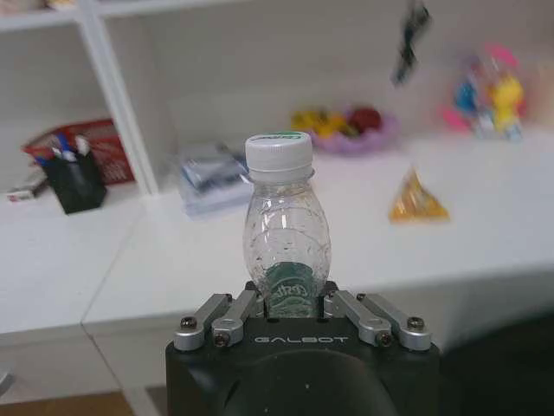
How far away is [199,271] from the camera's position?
47.2 centimetres

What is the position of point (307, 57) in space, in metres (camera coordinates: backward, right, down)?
(-0.794, 0.082, -0.360)

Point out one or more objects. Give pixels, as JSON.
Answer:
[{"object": "small clear bottle", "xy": [284, 234]}]

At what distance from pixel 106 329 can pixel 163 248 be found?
14.7cm

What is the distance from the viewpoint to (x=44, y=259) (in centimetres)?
54.5

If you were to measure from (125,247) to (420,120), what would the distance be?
29.88 inches

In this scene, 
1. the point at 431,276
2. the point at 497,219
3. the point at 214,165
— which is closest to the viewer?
the point at 431,276

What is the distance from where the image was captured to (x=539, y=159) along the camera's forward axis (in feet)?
2.070

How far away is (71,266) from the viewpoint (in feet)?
1.706

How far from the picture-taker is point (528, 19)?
0.772 metres

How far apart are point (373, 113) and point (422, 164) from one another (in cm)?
17.0

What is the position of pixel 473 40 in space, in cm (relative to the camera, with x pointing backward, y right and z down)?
(-79.1, 47.3, -40.2)

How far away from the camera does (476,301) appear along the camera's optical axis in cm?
43.5

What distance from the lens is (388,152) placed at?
73.6 centimetres

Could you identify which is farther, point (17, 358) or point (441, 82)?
point (441, 82)

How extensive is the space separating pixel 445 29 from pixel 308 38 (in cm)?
31.8

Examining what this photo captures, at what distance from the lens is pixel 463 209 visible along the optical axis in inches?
20.69

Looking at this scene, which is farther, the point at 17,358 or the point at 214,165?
the point at 214,165
